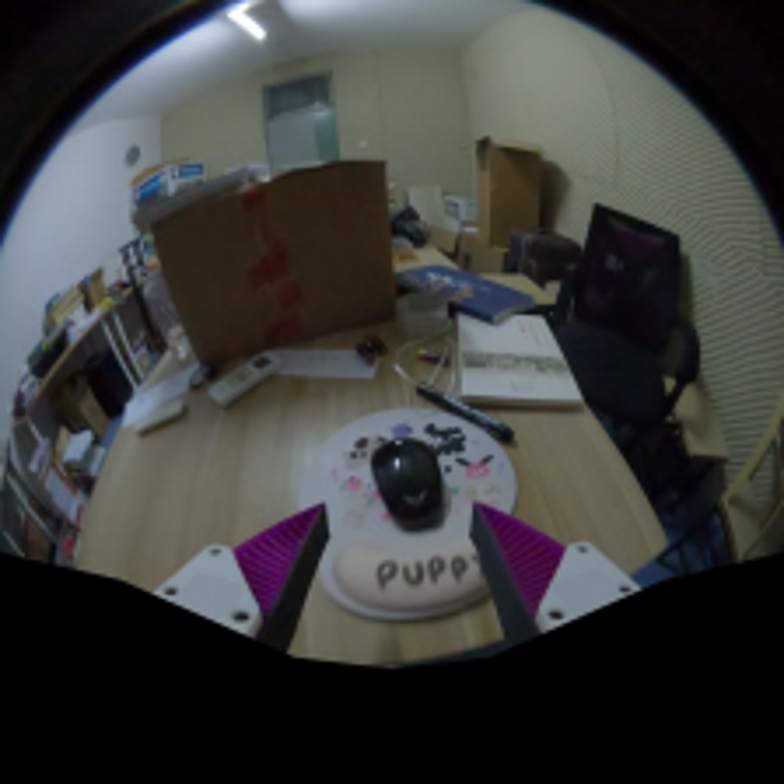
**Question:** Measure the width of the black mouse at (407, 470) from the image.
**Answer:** Around 0.059m, I'd say.

